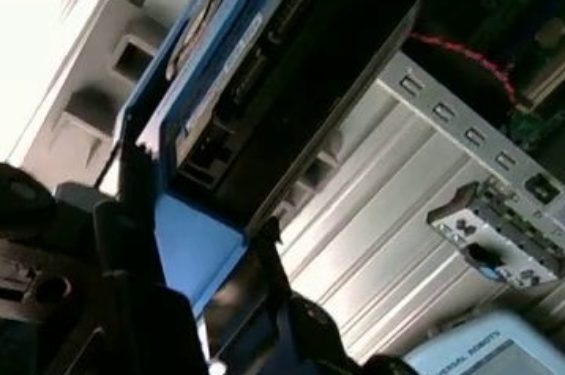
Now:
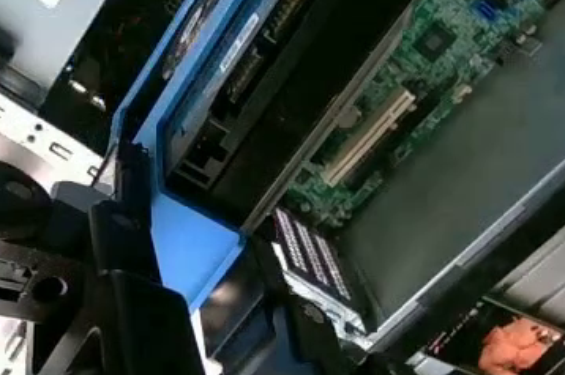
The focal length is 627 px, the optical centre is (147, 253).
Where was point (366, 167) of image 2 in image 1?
[562, 93]
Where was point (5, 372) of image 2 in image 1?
hidden
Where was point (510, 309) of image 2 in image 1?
out of view
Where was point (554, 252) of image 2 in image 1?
out of view
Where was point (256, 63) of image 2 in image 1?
moved
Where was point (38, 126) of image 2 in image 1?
out of view
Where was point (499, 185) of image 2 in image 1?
out of view
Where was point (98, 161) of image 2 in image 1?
hidden
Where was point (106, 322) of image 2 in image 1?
on the gripper
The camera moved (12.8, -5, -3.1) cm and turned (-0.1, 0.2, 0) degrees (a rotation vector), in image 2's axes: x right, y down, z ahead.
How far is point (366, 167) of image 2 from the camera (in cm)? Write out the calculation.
Match in image 1: (562, 93)
Lens distortion: too large to triangulate
Estimated depth: about 47.3 cm
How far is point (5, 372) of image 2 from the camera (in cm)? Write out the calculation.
Match in image 1: hidden, so can't triangulate
Estimated depth: about 61.6 cm
